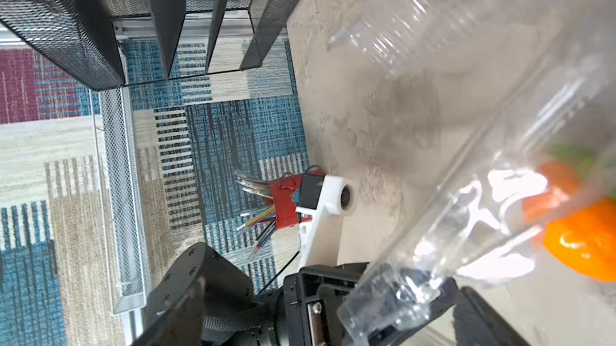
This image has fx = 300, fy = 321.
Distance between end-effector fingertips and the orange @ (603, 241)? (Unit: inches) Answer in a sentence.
Measured at the fingertips, my distance to the orange @ (603, 241) is 5.5 in.
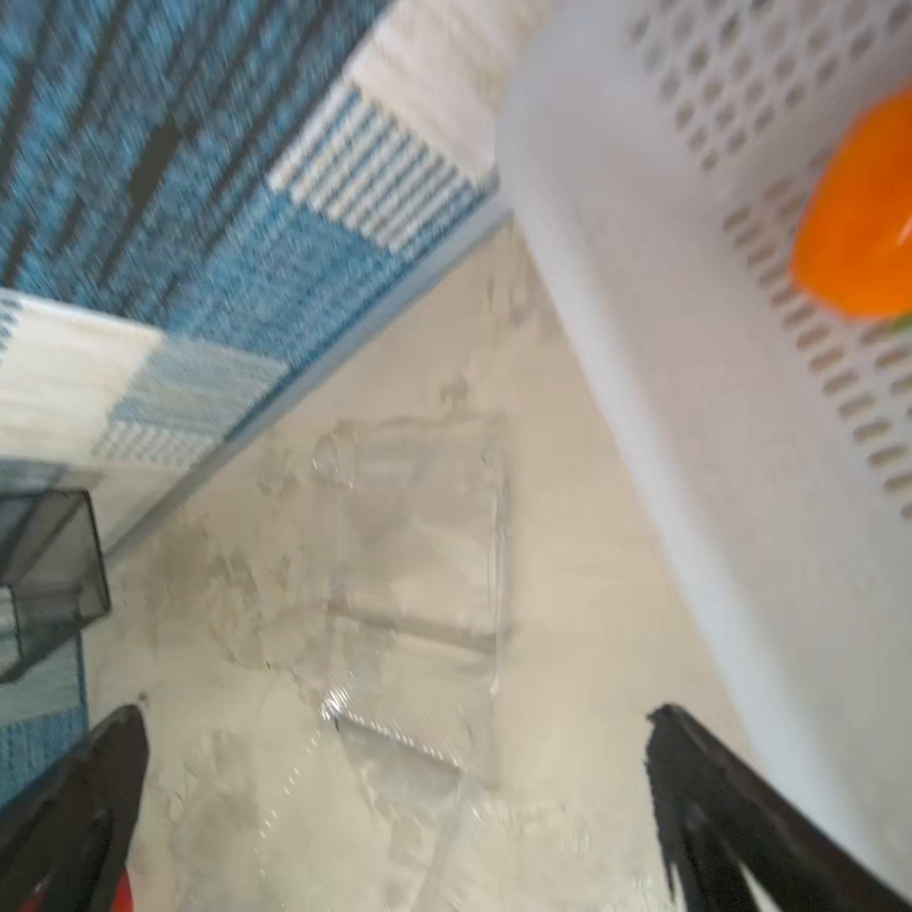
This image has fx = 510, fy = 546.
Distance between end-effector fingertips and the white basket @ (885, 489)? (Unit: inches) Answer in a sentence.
Measured at the fingertips, my distance to the white basket is 7.7 in.
